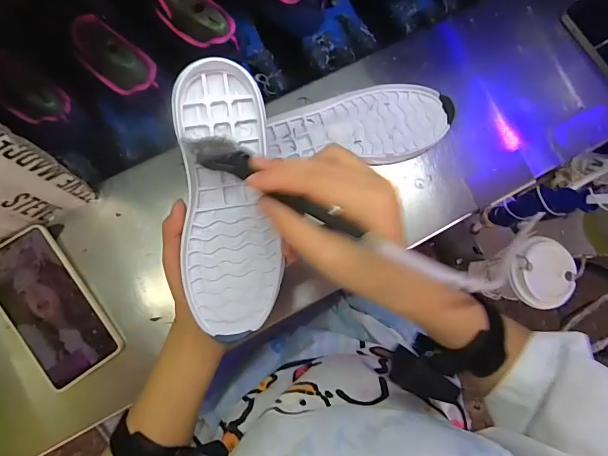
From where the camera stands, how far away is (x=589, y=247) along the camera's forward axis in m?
0.551

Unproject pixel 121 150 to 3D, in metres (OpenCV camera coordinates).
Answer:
(-0.230, -0.099, 0.516)

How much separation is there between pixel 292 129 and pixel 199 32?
0.171 m

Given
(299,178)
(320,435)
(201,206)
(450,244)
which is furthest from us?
(450,244)

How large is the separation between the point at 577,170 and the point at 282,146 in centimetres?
36.8

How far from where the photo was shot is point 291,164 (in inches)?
10.56

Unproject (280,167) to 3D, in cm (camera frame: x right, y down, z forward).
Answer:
(-1.5, -4.0, 26.7)

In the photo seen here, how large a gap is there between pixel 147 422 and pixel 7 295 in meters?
0.226

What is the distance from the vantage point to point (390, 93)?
0.504m

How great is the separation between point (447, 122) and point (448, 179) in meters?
0.069

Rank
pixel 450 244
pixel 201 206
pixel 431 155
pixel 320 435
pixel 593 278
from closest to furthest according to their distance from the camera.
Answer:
pixel 320 435 → pixel 201 206 → pixel 431 155 → pixel 450 244 → pixel 593 278

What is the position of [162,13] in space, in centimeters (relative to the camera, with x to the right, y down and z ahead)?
(-16.5, -25.2, 47.1)

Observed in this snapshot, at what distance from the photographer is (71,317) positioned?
1.478 feet

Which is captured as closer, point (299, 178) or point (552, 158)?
point (299, 178)

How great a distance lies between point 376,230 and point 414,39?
1.350ft

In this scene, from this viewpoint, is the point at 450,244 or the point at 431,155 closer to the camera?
the point at 431,155

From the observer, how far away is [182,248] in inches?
13.29

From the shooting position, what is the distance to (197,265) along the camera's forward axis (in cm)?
34.8

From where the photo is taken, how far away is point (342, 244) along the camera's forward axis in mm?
257

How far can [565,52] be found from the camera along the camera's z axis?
534mm

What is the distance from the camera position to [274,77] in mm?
545

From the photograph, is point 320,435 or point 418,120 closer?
point 320,435

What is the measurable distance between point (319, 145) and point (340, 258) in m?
0.255
